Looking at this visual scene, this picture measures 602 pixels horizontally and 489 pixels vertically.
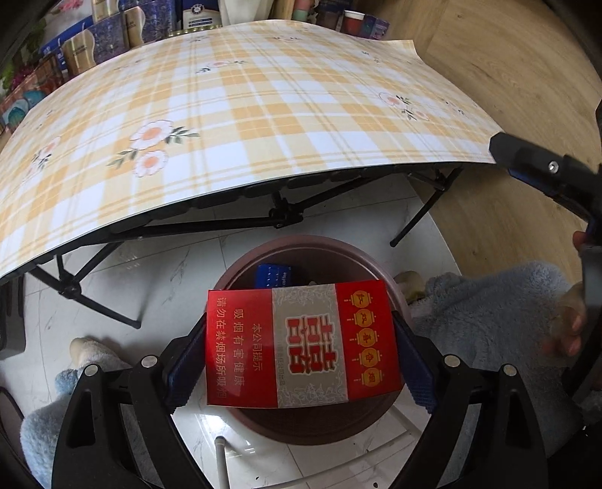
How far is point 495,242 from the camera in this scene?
56.0cm

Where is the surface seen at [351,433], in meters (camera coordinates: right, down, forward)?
(0.060, 0.210, 0.199)

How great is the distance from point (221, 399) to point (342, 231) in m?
0.68

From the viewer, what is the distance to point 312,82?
210 millimetres

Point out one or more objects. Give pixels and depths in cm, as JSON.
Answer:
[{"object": "brown bin", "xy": [312, 425], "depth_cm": 22.0}, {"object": "red cigarette box", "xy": [303, 345], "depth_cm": 9.4}]

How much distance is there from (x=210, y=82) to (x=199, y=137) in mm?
109

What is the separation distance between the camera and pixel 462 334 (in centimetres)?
25.7

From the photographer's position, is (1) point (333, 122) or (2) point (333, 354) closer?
(2) point (333, 354)

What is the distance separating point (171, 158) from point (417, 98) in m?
0.34

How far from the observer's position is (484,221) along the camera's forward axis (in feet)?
1.92

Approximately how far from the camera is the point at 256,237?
66.6cm

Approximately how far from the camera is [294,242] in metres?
0.30

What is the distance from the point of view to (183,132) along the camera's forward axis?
0.14 metres

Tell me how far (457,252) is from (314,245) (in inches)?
28.39

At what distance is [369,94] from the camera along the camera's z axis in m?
0.22

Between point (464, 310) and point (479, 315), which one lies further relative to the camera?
point (464, 310)

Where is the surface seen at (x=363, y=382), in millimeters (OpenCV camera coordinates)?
(28, 58, 87)

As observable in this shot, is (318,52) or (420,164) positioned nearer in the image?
(420,164)
